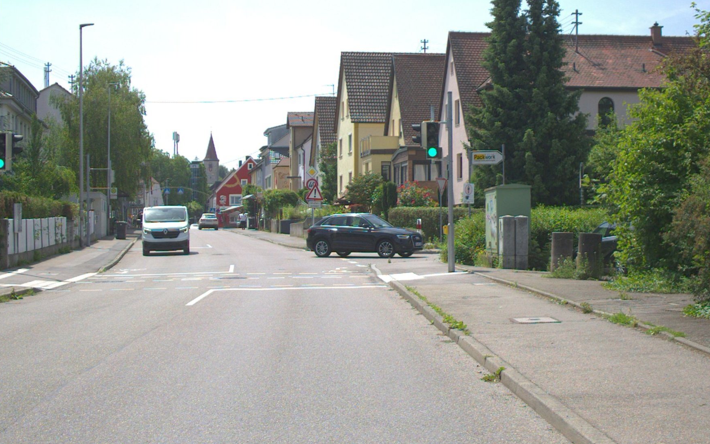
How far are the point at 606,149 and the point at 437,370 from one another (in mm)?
52578

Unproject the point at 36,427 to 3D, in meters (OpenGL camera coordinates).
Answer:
(-2.22, -1.42, -9.68)

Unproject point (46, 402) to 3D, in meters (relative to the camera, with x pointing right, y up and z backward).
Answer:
(-2.42, -1.41, -10.91)

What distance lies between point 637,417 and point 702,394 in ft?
4.18

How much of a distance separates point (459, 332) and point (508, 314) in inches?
77.6

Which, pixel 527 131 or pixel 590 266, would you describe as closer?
pixel 590 266

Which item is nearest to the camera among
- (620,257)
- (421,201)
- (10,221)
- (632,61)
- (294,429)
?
(294,429)

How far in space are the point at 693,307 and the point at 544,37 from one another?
41.6 metres

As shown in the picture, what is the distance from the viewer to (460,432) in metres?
9.38

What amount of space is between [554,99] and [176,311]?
122 feet

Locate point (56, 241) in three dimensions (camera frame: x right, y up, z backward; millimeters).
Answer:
(-10376, -666, -48332)

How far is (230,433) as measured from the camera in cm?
944

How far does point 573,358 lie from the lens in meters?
13.0

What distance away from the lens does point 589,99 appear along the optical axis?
57283 millimetres

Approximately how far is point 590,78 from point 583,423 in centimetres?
6334

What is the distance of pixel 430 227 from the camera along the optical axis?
185 ft

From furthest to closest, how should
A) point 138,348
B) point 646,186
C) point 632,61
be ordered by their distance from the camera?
point 632,61
point 646,186
point 138,348

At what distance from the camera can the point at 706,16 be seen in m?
26.5

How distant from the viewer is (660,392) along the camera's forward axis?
34.5 feet

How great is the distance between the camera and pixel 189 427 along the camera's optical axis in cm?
961

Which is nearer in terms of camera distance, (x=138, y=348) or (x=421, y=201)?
(x=138, y=348)

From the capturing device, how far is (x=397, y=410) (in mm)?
10379

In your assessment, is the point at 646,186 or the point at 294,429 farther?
the point at 646,186
